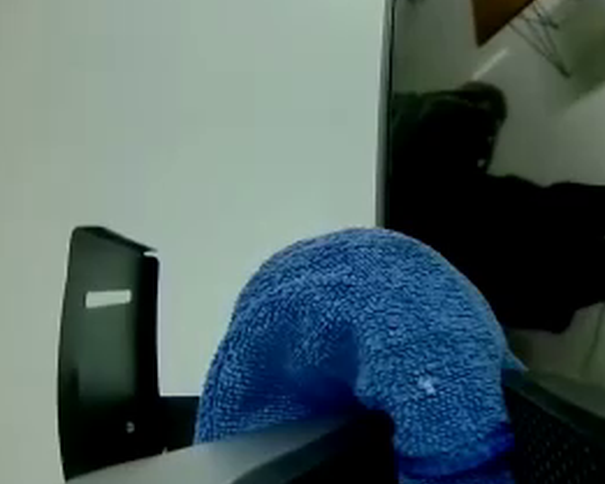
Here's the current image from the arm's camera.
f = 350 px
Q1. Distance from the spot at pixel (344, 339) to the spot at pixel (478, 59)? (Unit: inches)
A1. 117.5 in

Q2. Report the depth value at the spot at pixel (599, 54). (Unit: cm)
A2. 132.6 cm

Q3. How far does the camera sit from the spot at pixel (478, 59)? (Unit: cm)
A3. 231.8 cm

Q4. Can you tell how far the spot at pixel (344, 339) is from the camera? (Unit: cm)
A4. 10.0 cm

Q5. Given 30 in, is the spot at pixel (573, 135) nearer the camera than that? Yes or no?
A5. No

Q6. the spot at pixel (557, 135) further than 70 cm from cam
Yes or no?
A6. Yes

